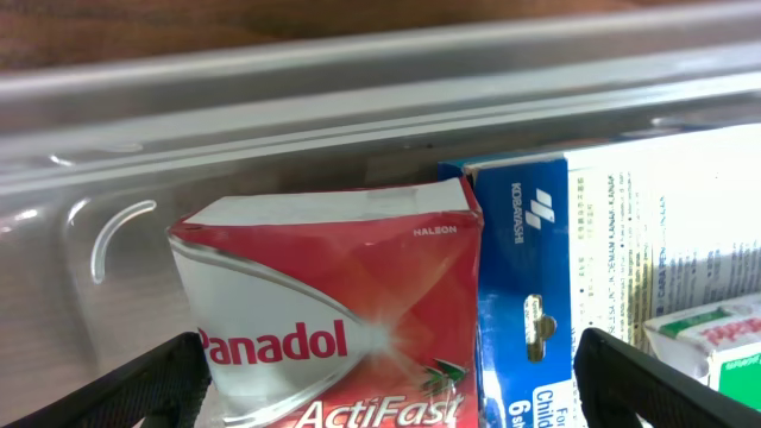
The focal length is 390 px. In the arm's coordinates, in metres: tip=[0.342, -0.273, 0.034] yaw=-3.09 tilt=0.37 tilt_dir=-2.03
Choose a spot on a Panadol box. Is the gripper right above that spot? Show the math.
Panadol box: at (334, 299)
Going straight down, the gripper lands at: (378, 351)
Offset right in the picture ≈ -0.012 m
Offset up in the picture ≈ 0.021 m
Picture right, in the arm's axes = (cos(yaw), sin(yaw)) = (cos(-3.09), sin(-3.09)) = (-0.999, -0.052)
Picture up, in the arm's axes = (-sin(yaw), cos(yaw)) = (0.052, -0.999)
Move = offset right · picture right + offset up · picture up = -0.012 · (-0.999, -0.052) + 0.021 · (0.052, -0.999) = (0.013, -0.020) m
Goal = tip + move = (0.342, -0.273) + (0.013, -0.020) = (0.355, -0.293) m
Distance to move = √(0.013² + (-0.020)²) = 0.024 m
Lined up (within 0.02 m)? 0.024 ≥ 0.02, so no
